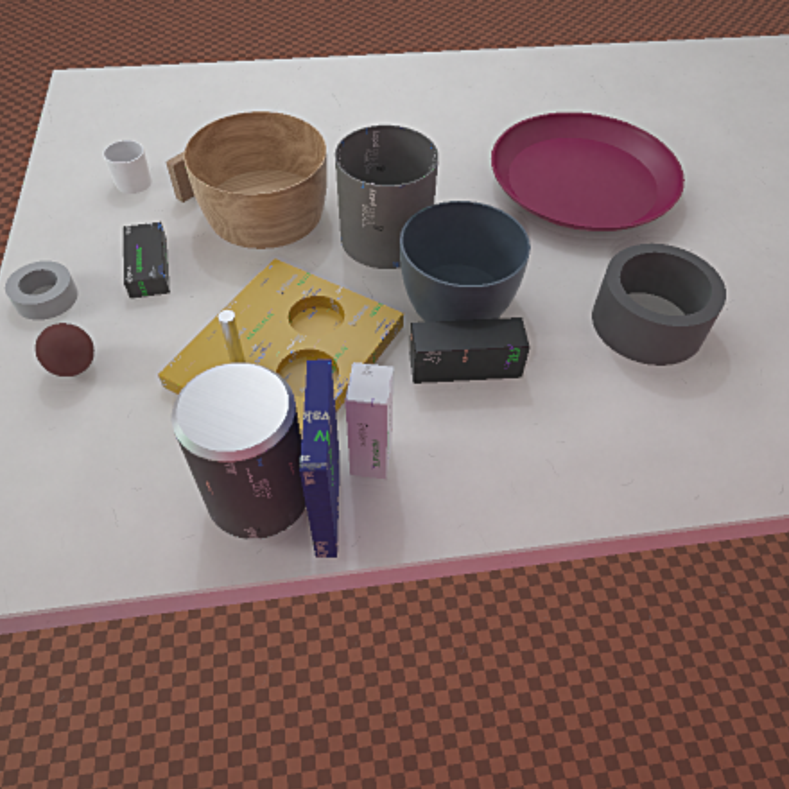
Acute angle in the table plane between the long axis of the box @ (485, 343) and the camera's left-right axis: 5°
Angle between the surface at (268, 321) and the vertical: 90°
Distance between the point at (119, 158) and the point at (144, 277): 18 centimetres
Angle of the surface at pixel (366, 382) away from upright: 90°
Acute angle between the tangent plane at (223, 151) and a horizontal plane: 84°
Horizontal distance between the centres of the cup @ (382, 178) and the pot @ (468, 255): 11 centimetres
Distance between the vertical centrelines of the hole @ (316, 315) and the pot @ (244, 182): 17 centimetres
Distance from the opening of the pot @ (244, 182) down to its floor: 6 centimetres
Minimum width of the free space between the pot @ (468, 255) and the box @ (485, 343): 1 centimetre
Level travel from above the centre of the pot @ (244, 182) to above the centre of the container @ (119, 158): 15 centimetres
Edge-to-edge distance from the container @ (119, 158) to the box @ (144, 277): 7 centimetres
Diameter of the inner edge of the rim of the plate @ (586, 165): 19 centimetres
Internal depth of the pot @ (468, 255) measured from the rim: 6 centimetres
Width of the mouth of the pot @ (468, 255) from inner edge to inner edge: 10 centimetres
